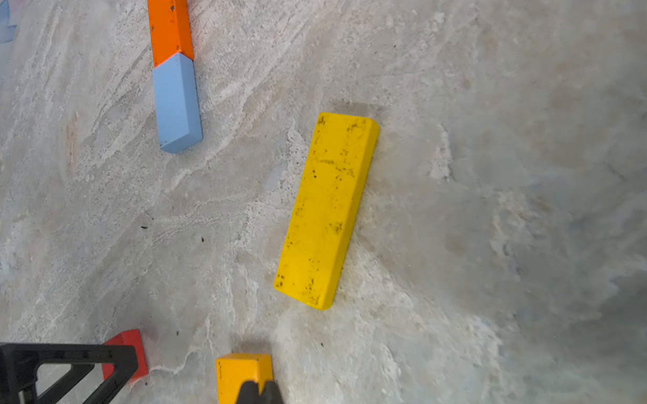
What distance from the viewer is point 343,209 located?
0.18 metres

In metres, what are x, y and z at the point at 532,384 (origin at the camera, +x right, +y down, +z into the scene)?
(0.079, 0.066, 0.155)

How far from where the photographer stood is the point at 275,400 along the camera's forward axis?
0.274ft

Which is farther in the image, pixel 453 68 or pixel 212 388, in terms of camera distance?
pixel 212 388

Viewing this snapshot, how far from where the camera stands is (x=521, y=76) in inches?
6.69

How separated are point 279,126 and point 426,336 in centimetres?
13.0

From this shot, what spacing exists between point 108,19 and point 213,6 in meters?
0.13

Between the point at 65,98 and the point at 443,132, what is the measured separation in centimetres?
34.4

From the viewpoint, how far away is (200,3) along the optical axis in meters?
0.25

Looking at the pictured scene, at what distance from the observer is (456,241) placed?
6.72 inches

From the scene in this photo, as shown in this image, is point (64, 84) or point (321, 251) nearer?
point (321, 251)

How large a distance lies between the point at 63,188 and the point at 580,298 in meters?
0.37

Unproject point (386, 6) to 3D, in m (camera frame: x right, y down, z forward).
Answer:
(0.032, -0.098, 0.198)

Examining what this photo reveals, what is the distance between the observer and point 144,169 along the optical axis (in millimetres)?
255

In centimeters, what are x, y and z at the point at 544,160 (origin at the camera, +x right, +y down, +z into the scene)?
(8.8, -1.6, 16.3)

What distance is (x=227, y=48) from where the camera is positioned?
23.8 cm

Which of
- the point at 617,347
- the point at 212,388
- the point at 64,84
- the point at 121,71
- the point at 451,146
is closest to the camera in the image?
the point at 617,347

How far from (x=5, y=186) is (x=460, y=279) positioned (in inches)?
17.73

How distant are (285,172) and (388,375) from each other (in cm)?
11.1

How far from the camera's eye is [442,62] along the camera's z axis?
0.18 meters

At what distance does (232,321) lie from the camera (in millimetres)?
209

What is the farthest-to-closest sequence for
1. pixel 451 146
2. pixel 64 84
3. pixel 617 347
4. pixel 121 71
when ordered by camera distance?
pixel 64 84
pixel 121 71
pixel 451 146
pixel 617 347

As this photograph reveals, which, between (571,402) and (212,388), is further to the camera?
(212,388)
